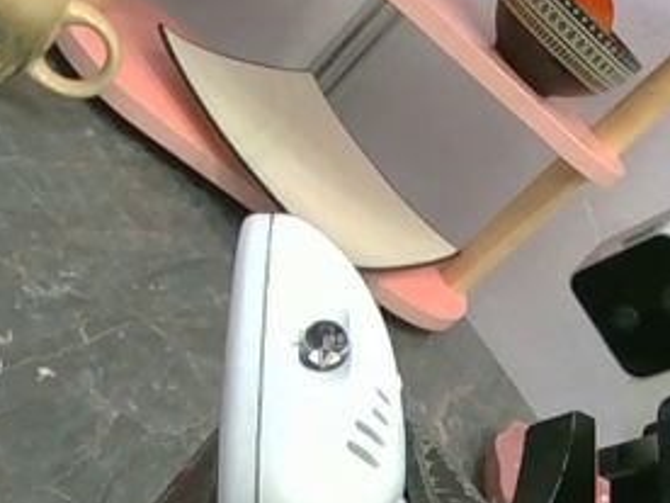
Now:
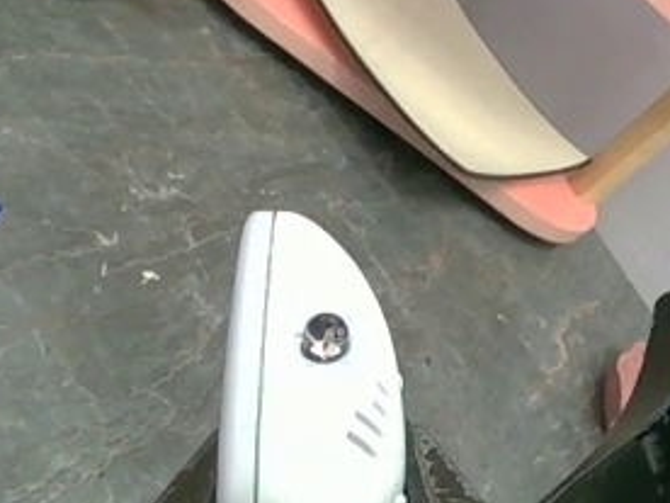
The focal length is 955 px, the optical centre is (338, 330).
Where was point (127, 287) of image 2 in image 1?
[23, 385]
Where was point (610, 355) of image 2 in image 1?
[487, 436]
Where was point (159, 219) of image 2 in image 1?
[52, 317]
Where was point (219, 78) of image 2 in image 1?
[105, 178]
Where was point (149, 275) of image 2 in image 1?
[45, 372]
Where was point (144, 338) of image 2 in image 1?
[42, 435]
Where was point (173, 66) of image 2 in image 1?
[60, 167]
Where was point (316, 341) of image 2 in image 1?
moved
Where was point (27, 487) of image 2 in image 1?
out of view
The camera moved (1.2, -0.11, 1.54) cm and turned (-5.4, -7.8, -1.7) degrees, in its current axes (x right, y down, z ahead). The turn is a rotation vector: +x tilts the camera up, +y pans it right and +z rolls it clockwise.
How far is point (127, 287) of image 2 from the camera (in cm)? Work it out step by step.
Same point in image 1: (23, 385)
Lens distortion: small
With the camera's turn undone = (23, 385) rotated by (5.4, 7.8, 1.7) degrees = (162, 287)
Shift in x = 162 − 127 = 35 px
Pixels from centre = 162 − 338 = -176 px
Depth = (focal length × move right − pixels from centre × move ahead) ÷ shift = (955 × 1.2 − (-176) × 1.54) ÷ 35 = (1146 − (-271.04)) ÷ 35 = 1417.04 ÷ 35 = 40.5 cm
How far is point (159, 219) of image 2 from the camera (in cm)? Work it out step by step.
Same point in image 1: (52, 317)
Lens distortion: small
With the camera's turn undone = (52, 317) rotated by (5.4, 7.8, 1.7) degrees = (190, 222)
Shift in x = 190 − 159 = 31 px
Pixels from centre = 190 − 338 = -148 px
Depth = (focal length × move right − pixels from centre × move ahead) ÷ shift = (955 × 1.2 − (-148) × 1.54) ÷ 31 = (1146 − (-227.92)) ÷ 31 = 1373.92 ÷ 31 = 44.3 cm
